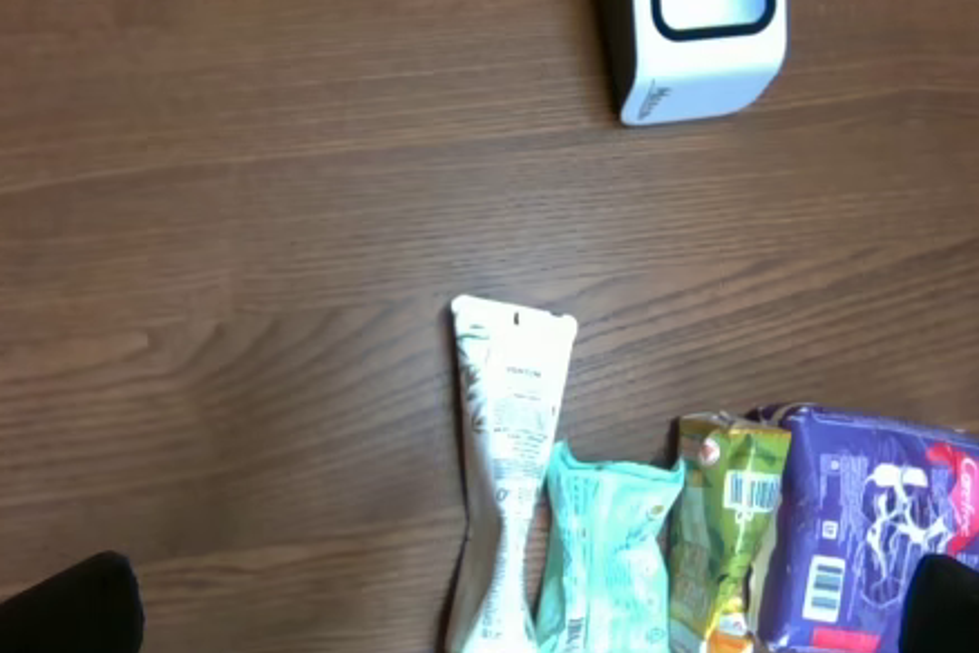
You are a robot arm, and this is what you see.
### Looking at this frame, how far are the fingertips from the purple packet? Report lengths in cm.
35.8

